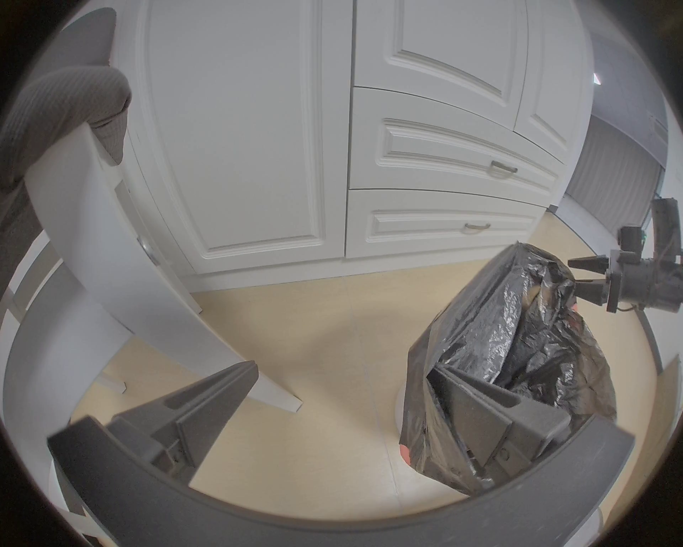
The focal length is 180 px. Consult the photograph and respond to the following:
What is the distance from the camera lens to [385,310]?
1.519 feet

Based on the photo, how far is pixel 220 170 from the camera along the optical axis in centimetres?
26.2

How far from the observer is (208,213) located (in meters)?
0.313

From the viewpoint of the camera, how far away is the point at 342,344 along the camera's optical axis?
1.310 feet

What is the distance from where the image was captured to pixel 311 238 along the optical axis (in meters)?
0.410

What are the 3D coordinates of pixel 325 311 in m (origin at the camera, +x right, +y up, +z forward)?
(-0.039, -0.093, 0.457)

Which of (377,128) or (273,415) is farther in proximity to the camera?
(273,415)

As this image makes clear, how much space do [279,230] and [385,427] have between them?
17.67 inches

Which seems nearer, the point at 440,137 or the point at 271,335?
the point at 440,137

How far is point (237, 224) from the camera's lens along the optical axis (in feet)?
1.137

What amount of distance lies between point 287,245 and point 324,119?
0.269m

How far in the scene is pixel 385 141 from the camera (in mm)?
281

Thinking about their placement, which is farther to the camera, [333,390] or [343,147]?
[333,390]

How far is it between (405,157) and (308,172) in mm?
187

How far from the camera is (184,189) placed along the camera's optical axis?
264 mm

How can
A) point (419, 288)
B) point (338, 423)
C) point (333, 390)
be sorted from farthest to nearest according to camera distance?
1. point (419, 288)
2. point (333, 390)
3. point (338, 423)

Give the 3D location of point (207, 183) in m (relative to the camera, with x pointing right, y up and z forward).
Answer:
(-0.247, 0.166, 0.272)

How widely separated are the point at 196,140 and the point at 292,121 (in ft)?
0.545

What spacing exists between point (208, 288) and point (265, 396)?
43.6 cm

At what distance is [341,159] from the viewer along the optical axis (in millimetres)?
295

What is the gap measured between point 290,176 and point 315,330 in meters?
0.330

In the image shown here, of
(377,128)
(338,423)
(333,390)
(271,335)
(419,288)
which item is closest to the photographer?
(377,128)

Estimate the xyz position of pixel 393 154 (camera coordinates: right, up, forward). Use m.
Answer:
(0.098, 0.223, 0.301)
